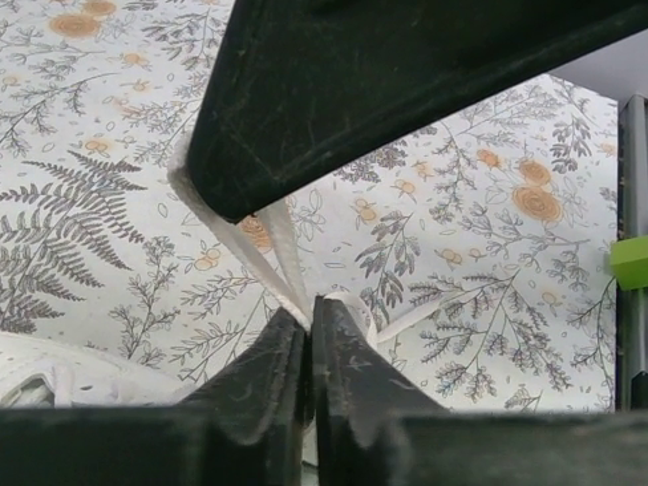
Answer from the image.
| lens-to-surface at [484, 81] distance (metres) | 0.086 |
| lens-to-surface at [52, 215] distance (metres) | 0.332 |
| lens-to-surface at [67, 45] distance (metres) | 0.455 |
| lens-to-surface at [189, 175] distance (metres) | 0.091 |
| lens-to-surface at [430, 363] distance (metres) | 0.315 |
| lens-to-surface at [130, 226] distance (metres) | 0.339 |
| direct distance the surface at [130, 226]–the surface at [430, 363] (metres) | 0.191 |
